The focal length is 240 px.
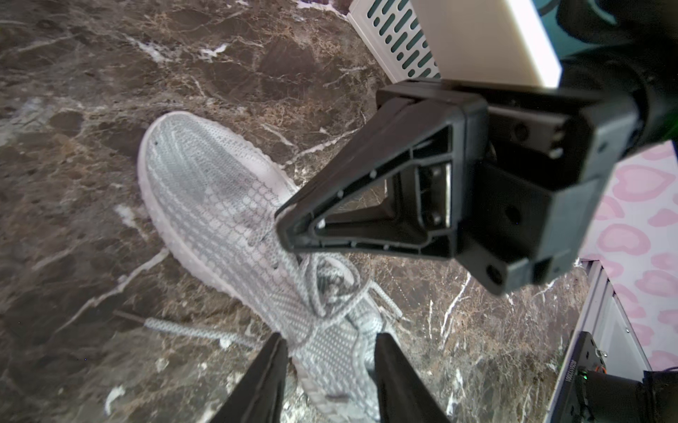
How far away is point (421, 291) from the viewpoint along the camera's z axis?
10.39 inches

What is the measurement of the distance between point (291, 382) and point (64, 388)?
0.428ft

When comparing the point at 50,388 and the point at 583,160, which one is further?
the point at 50,388

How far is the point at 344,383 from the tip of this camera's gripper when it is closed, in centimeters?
5.5

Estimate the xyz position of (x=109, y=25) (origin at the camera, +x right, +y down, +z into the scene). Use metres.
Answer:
(-0.166, -0.131, 0.178)

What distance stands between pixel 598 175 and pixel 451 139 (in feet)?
0.134

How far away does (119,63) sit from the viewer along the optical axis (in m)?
0.176

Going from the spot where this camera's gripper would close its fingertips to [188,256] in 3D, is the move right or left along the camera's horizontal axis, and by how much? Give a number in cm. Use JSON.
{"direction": "left", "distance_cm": 9.0}

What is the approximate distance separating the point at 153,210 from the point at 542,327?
1.695ft

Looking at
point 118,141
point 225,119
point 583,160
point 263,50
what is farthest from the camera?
point 263,50

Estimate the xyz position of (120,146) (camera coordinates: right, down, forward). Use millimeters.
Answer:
(-146, -42, 164)

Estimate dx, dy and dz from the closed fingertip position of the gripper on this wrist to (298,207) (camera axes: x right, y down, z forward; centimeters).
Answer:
(-1.4, -5.2, 0.6)

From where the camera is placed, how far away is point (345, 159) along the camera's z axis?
0.100 m

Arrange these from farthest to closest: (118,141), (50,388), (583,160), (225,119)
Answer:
1. (225,119)
2. (118,141)
3. (50,388)
4. (583,160)

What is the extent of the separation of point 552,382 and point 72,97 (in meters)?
0.613

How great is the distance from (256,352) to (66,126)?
19.1cm

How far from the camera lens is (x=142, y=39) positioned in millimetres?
187

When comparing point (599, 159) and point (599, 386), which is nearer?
point (599, 159)

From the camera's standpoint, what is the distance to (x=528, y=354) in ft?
1.085

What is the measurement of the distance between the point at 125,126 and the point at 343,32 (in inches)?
10.12

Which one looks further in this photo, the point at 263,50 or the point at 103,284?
the point at 263,50

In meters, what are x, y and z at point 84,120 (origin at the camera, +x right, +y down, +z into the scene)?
(-0.165, -0.057, 0.158)

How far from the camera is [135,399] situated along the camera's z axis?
0.460ft

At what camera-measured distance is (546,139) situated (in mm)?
68

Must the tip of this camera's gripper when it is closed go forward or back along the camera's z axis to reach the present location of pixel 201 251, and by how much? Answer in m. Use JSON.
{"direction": "forward", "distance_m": 0.052}

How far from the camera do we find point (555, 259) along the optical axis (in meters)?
0.084

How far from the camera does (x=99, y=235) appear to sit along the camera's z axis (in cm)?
14.9
